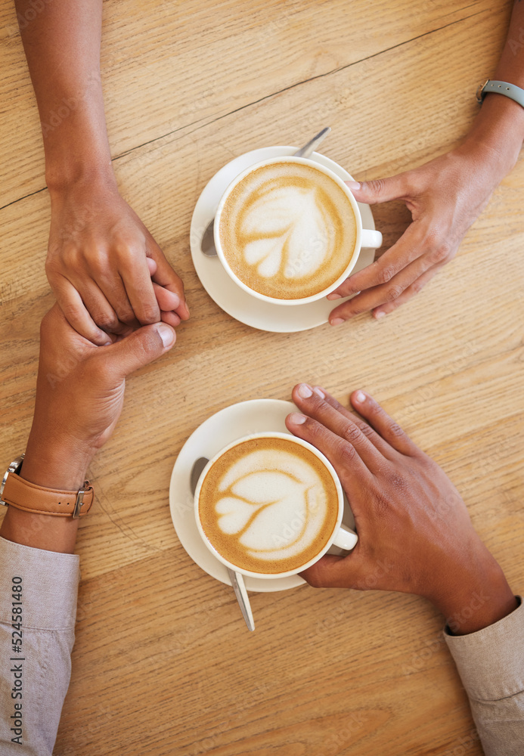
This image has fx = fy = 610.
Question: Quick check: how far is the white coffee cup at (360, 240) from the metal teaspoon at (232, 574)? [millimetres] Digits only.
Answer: 276

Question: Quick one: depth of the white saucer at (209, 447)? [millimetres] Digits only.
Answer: 496

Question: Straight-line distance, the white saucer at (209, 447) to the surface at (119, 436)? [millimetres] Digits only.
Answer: 78

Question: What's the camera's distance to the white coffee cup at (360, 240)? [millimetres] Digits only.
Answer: 454

